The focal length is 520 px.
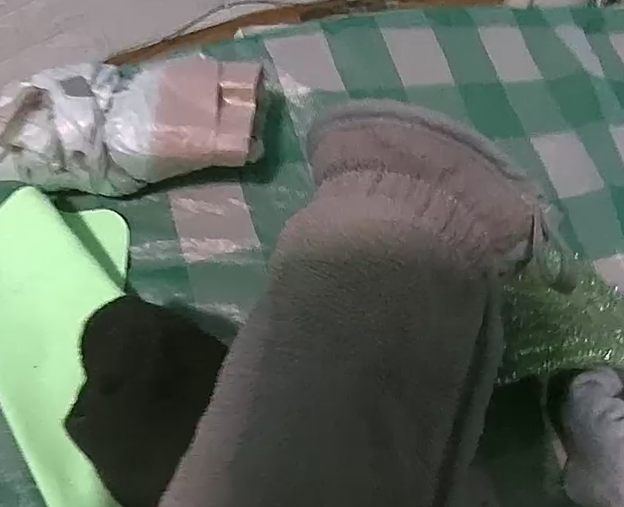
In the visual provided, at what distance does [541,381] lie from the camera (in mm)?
190

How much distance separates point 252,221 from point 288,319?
3.74 inches

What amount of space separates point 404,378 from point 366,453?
21mm

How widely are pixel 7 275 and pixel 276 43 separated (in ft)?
0.53

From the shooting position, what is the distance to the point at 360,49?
0.25 m

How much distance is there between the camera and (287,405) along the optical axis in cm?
11.3

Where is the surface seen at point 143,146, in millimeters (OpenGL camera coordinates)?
(-59, 41, -179)

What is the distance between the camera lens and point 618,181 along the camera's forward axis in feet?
0.80

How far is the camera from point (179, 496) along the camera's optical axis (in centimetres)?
10.3

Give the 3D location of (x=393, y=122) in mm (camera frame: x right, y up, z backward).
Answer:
(24, 39, -147)

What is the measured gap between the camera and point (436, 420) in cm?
12.8

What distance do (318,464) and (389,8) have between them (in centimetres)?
93.9

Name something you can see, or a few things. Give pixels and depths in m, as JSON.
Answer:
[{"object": "wrapped package", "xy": [129, 124], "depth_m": 0.178}, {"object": "light green cloth", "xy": [36, 318], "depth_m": 0.172}, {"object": "long grey fuzzy sock", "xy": [332, 420], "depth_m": 0.115}]

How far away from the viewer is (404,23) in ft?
0.84

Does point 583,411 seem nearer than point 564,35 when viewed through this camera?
Yes

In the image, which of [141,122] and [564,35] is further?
[564,35]

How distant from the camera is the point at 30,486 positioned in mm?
146

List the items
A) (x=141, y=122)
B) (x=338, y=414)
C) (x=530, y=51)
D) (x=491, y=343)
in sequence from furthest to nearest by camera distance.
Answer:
(x=530, y=51) → (x=141, y=122) → (x=491, y=343) → (x=338, y=414)
